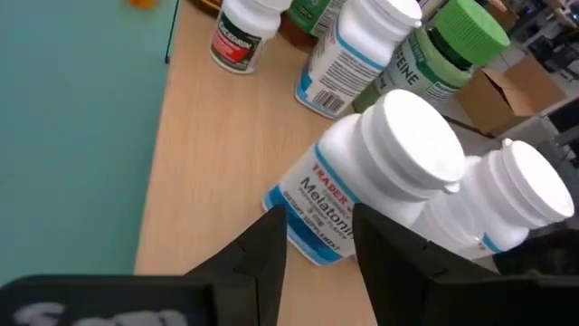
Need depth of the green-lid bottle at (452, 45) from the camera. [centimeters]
17.2 cm
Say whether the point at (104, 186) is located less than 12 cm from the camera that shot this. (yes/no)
No
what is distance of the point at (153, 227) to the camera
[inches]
5.1 in
